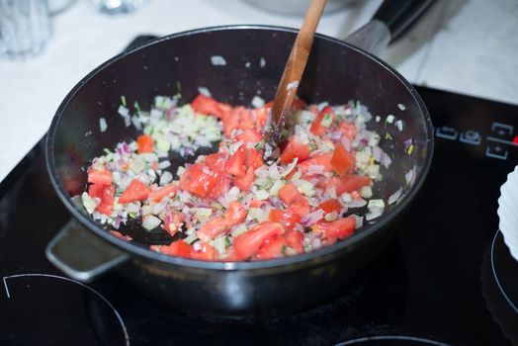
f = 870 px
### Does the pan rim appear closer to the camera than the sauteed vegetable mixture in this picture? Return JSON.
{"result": true}

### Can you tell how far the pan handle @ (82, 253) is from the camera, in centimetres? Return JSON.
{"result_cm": 58.2}

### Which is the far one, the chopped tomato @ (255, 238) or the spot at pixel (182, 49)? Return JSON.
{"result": "spot at pixel (182, 49)"}

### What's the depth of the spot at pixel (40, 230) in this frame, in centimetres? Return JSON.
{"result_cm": 71.6}

